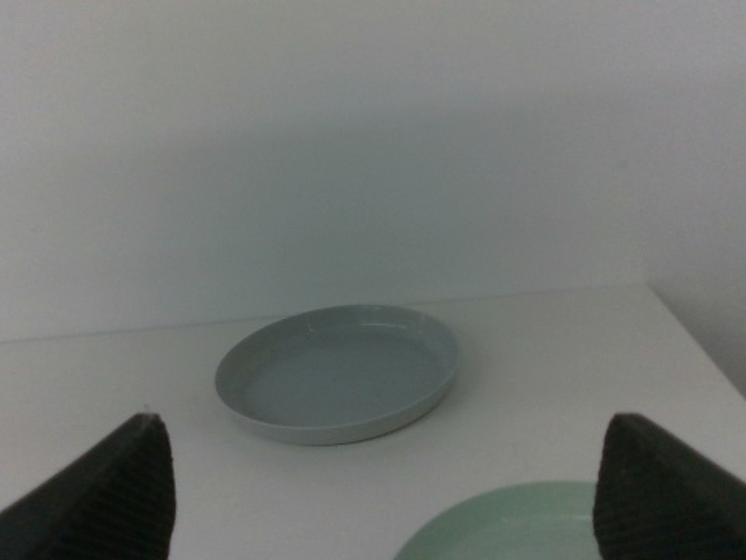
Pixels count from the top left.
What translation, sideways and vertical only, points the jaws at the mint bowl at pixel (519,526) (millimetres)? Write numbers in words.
eighty-five millimetres to the right / one hundred eighty-seven millimetres down
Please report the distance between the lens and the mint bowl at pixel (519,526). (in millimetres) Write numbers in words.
three hundred eighty-one millimetres
